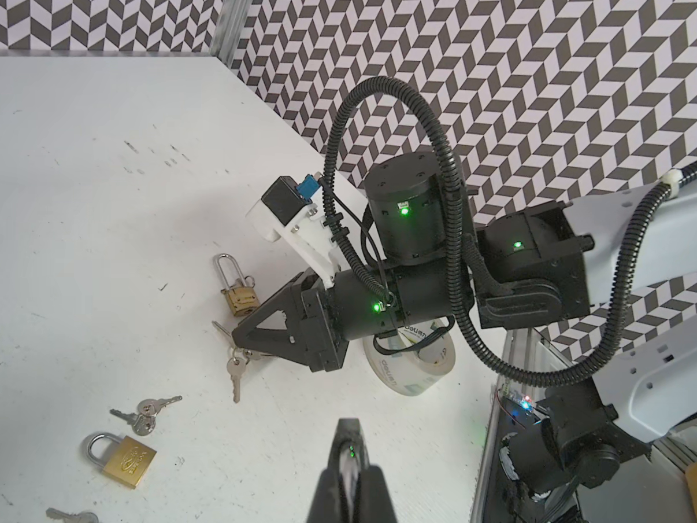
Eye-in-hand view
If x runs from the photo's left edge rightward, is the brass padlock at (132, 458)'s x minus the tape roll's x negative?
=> yes
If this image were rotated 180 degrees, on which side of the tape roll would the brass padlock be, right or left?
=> right
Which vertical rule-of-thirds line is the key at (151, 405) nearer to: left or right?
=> left
